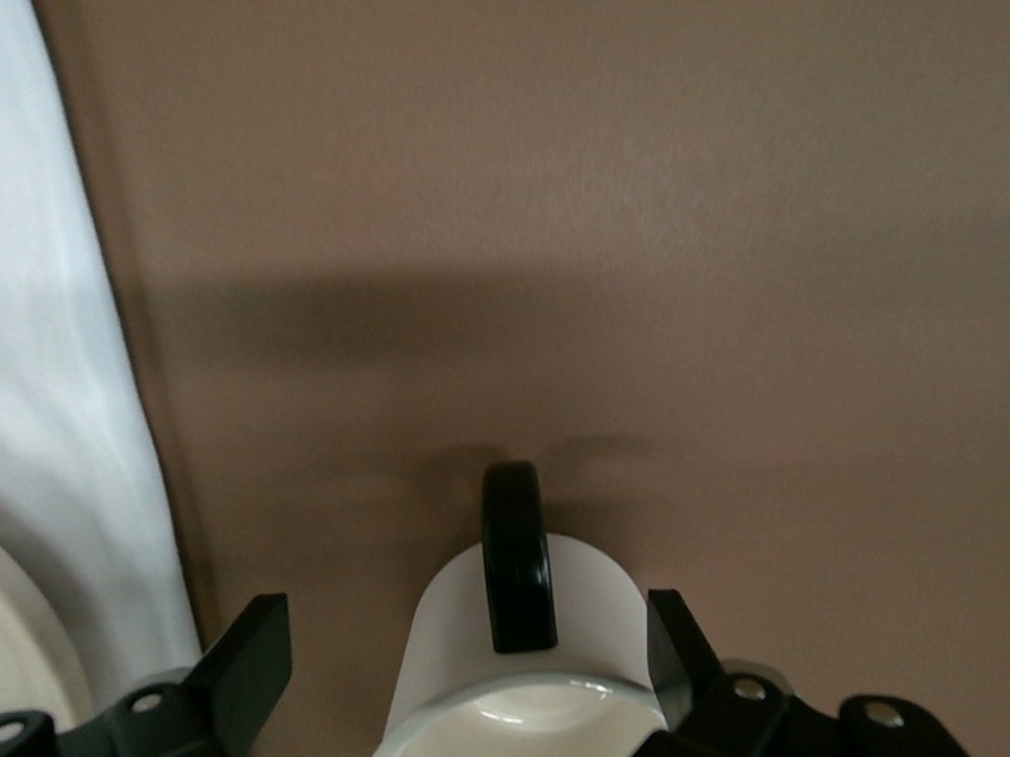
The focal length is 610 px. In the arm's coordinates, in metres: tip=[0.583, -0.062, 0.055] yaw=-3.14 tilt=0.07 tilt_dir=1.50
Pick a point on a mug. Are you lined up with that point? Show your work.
Mug: at (521, 664)
Going straight down, the gripper lands at: (478, 512)
Gap right in the picture ~ 0.014 m
Gap up in the picture ~ -0.010 m
Picture right, in the arm's axes = (cos(yaw), sin(yaw)) = (cos(-3.14), sin(-3.14)) = (-1.000, -0.002)
Picture up, in the arm's axes = (-sin(yaw), cos(yaw)) = (0.002, -1.000)
Move = gap right * picture right + gap up * picture up = 0.014 * (-1.000, -0.002) + (-0.010) * (0.002, -1.000) = (-0.014, 0.010) m
New position = tip + move = (0.583, -0.062) + (-0.014, 0.010) = (0.569, -0.052) m
Distance to move = sqrt((-0.014)**2 + 0.010**2) = 0.017 m
Lined up (within 0.02 m)? 0.017 < 0.02, so yes
